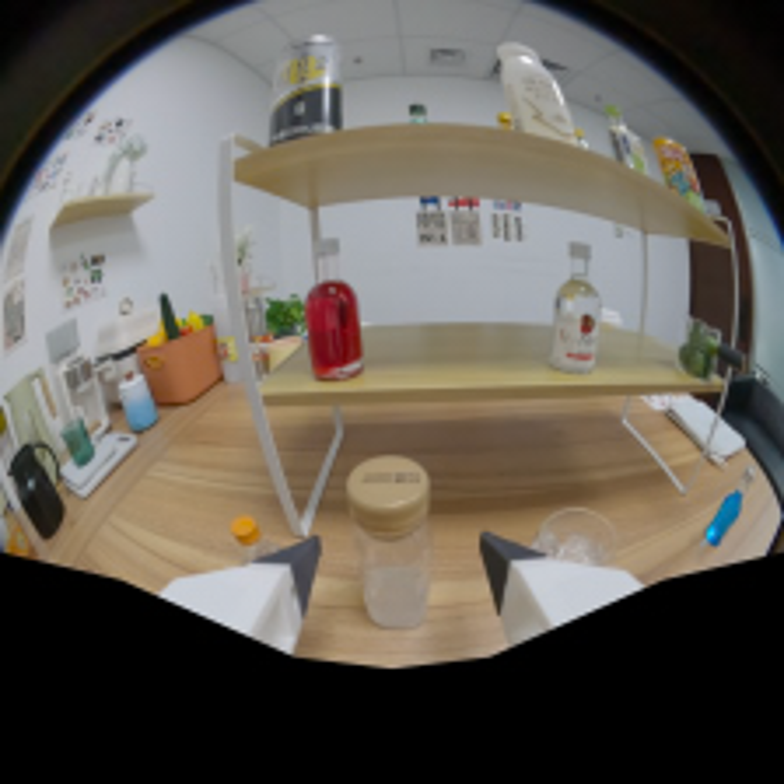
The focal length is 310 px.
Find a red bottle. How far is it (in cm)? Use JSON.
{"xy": [330, 309], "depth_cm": 19.6}
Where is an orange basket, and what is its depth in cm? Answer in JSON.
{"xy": [183, 369], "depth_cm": 55.1}
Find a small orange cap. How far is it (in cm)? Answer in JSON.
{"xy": [246, 530], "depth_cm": 16.4}
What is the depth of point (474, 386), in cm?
19.3
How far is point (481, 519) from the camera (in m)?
0.284
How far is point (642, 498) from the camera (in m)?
0.257
